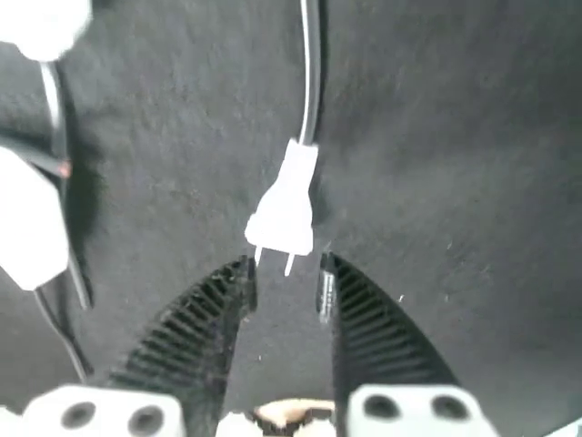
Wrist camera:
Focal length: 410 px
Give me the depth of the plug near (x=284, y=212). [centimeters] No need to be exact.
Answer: 15 centimeters
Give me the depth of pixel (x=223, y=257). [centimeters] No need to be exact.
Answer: 17 centimeters
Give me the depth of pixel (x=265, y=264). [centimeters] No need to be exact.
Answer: 17 centimeters
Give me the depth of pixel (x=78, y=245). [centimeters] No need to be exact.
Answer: 17 centimeters
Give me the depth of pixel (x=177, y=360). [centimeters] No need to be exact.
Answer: 9 centimeters
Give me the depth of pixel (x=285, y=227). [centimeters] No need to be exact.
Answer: 16 centimeters
